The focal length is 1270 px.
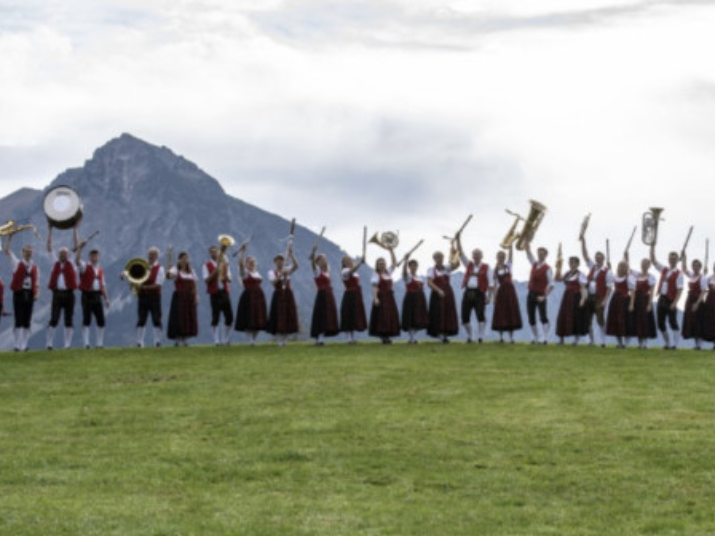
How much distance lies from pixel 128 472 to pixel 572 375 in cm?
1094

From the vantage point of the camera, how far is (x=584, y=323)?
33522mm

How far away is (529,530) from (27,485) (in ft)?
22.5

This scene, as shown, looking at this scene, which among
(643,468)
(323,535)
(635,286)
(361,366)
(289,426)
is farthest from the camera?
(635,286)

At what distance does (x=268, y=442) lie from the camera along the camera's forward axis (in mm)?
19362

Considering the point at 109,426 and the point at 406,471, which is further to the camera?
the point at 109,426

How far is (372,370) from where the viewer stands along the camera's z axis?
86.4 feet

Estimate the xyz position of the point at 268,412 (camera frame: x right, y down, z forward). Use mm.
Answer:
(-1494, 2446, 21722)

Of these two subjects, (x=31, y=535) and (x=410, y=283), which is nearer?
(x=31, y=535)

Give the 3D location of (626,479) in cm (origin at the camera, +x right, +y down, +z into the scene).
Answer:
(359, 282, 1682)

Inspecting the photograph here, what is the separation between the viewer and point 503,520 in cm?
1490

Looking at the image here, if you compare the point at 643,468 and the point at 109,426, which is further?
the point at 109,426

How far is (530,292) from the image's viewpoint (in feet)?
111

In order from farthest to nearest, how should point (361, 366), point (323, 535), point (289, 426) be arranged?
point (361, 366), point (289, 426), point (323, 535)

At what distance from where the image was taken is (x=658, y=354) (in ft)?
97.9

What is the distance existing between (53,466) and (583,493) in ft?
24.3

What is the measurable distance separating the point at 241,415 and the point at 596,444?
6123mm

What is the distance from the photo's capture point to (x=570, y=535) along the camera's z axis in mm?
14156

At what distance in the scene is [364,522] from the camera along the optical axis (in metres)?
14.9

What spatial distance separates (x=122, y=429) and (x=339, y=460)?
14.2 ft

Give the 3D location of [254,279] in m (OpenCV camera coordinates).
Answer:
(-2.65, 0.31, 33.15)

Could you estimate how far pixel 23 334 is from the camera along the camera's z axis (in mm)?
33125

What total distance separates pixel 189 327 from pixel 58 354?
4.01 metres
